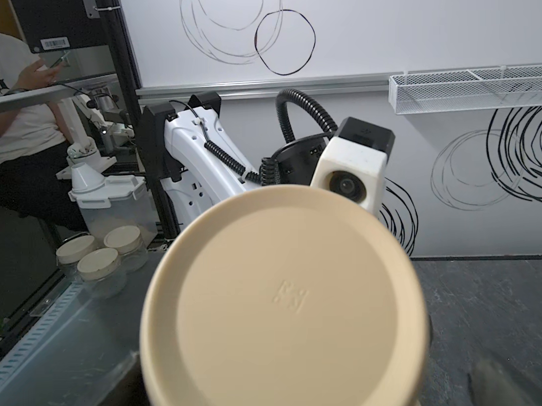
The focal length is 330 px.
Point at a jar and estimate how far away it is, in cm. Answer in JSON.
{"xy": [125, 239], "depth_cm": 79.0}
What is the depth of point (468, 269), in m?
0.75
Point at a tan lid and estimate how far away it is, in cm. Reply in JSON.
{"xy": [72, 251], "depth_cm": 76.2}
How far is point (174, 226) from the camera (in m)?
0.86
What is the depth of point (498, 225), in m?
0.81
